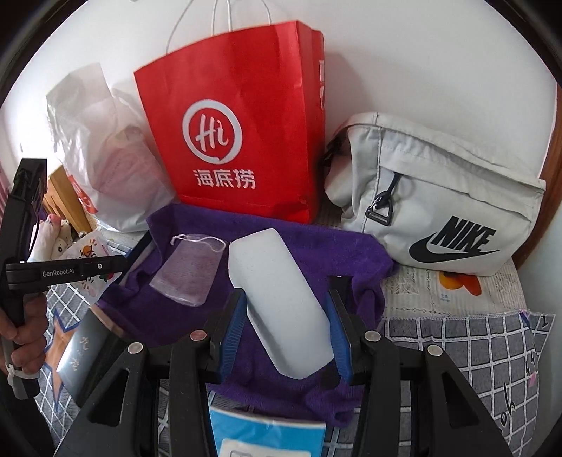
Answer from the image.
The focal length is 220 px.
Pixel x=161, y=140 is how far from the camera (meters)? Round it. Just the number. 0.25
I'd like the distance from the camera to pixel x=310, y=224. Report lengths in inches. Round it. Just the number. 11
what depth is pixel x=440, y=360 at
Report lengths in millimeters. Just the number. 55
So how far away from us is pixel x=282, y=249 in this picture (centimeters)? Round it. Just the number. 13
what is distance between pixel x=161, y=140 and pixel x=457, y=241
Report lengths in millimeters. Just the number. 410
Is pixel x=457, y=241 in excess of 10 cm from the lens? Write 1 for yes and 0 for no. 1
